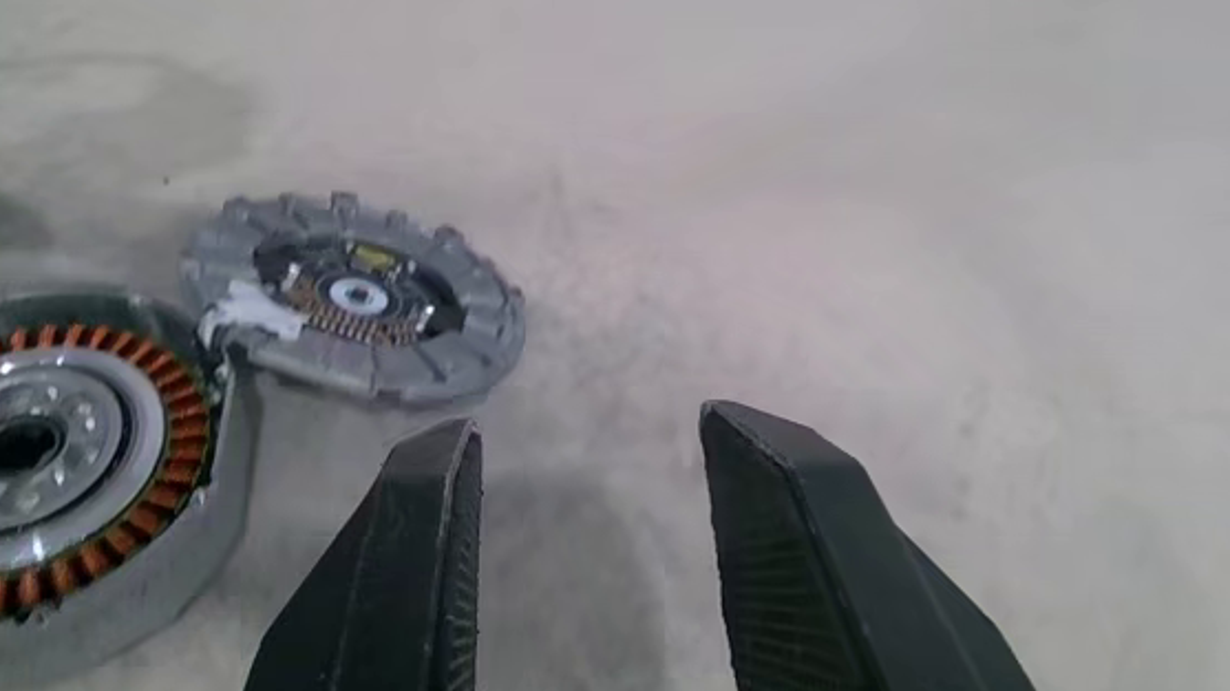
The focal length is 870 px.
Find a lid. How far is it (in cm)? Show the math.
Position in the image: (350, 299)
Endpoints: (189, 244), (520, 349)
Apparent span = √((520 − 189)² + (349 − 244)²) = 347 px
Actual span ≈ 8.0 cm
Depth = focal length × actual span / apparent span = 870 × 8.0 / 347 = 20.1 cm
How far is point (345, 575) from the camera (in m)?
0.070
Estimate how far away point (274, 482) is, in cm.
17.7
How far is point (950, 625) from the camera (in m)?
0.063
